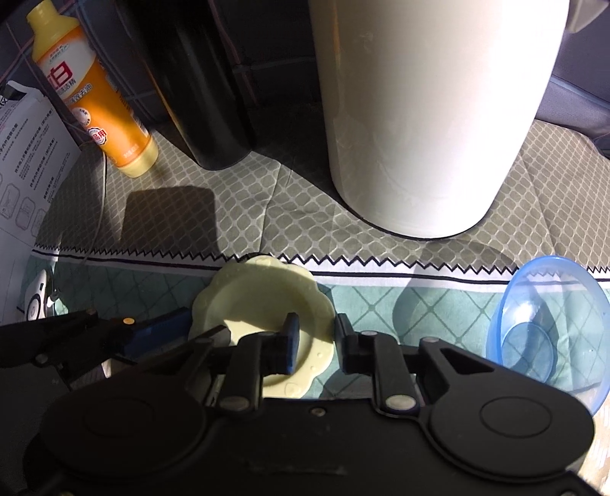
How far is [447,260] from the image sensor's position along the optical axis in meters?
0.182

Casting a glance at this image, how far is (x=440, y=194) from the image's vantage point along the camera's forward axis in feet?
0.525

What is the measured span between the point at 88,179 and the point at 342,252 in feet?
1.184

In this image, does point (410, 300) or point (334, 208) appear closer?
point (410, 300)

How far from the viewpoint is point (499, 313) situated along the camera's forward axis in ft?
0.387

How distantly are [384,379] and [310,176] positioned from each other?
0.191 meters

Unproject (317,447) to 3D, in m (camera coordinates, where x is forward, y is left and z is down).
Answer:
(0.044, 0.000, 0.037)

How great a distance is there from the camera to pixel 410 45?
0.291 ft

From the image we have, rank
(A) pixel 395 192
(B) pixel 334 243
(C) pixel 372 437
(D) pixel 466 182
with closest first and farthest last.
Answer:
(C) pixel 372 437 < (D) pixel 466 182 < (A) pixel 395 192 < (B) pixel 334 243

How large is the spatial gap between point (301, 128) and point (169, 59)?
0.473 ft

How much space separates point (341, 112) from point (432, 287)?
0.123m

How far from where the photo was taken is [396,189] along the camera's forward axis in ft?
0.551

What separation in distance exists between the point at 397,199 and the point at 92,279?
279 millimetres

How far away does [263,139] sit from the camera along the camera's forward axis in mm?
260

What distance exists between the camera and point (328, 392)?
14.6 cm

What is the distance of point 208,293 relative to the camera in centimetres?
16.9

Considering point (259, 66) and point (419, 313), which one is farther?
point (259, 66)

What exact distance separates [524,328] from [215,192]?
0.266 metres

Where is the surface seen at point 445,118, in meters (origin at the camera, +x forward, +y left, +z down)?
(0.115, -0.061, -0.063)

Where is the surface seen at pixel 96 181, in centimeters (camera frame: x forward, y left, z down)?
(28.4, 29.1, -9.2)

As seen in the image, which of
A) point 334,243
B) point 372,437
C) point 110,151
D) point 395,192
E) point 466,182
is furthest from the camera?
point 110,151

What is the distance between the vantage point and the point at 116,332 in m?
0.126

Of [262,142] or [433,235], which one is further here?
[262,142]
